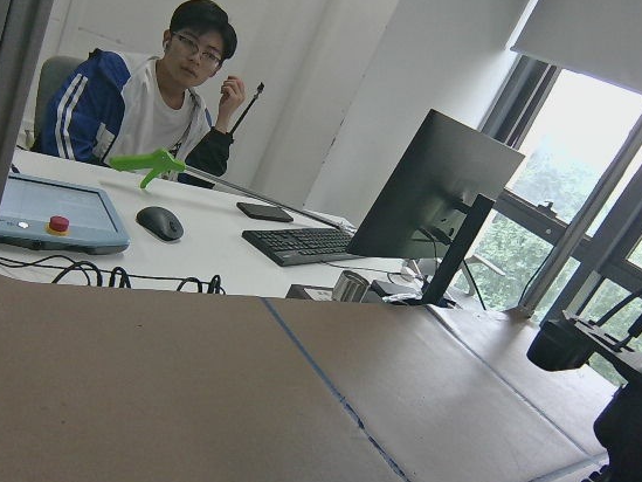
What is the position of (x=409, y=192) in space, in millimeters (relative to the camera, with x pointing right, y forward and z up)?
(177, 1085, 96)

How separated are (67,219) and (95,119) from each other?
0.753m

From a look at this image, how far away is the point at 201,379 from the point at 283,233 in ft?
2.678

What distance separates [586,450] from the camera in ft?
2.746

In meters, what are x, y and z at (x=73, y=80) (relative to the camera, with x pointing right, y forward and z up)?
(-0.681, 1.509, 0.442)

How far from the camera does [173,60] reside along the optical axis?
5.141 feet

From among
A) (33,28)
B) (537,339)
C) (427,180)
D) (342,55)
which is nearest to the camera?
(537,339)

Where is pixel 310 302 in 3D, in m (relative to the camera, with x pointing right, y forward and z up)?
(-0.017, 0.884, -0.100)

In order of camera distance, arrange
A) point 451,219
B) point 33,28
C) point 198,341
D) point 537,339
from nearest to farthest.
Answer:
point 537,339, point 33,28, point 198,341, point 451,219

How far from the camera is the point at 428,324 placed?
102.8cm

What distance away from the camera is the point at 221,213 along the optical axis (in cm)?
137.4

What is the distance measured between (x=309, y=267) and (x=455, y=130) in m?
0.466

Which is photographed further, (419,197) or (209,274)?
(419,197)

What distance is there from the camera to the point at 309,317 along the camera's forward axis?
83.5 centimetres

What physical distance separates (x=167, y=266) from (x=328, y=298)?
301 millimetres

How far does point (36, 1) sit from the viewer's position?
461 mm

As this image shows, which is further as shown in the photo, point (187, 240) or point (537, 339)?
point (187, 240)

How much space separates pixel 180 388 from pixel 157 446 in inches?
3.41

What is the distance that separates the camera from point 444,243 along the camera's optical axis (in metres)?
1.288

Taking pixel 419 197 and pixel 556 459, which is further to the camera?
pixel 419 197

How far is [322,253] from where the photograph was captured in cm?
137.4

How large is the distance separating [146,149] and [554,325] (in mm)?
1478

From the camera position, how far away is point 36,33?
0.471m
